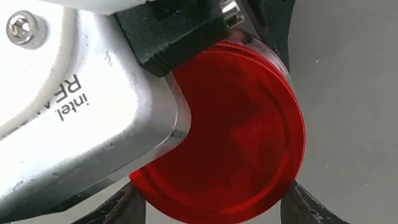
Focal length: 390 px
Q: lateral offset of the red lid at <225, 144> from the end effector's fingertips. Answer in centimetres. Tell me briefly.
Just about 0.4 cm right.
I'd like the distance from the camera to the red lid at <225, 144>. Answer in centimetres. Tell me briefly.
13.2 cm or so.
